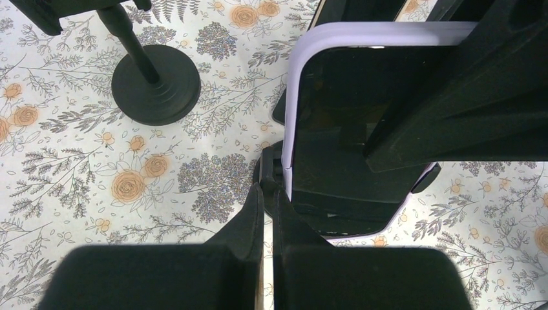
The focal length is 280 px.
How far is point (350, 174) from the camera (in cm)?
14.6
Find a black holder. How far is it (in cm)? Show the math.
Position in the image: (156, 77)
Edge pixels: (115, 69), (187, 55)
Apparent size = √((187 - 115)² + (69 - 55)²) = 73 px
Physical size ≈ 9.2 cm
Depth = focal length · physical size / apparent size = 280 · 9.2 / 73 = 35.3 cm
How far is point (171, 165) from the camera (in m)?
0.351
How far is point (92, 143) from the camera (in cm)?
34.7
